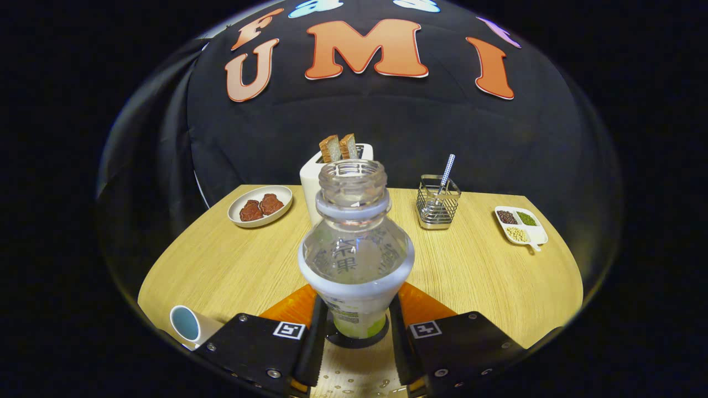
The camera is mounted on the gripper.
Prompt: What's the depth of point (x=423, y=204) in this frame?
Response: 38.5 centimeters

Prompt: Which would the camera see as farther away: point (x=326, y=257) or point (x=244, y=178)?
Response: point (x=244, y=178)

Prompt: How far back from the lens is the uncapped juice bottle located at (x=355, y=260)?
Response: 7.9 centimeters

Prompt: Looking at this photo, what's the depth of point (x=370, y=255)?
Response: 8.0 centimeters

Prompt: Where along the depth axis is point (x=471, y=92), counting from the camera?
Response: 33.6 centimeters

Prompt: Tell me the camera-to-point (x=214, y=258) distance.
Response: 30.5 centimeters

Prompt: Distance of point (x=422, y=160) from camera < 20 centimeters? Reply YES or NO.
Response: NO

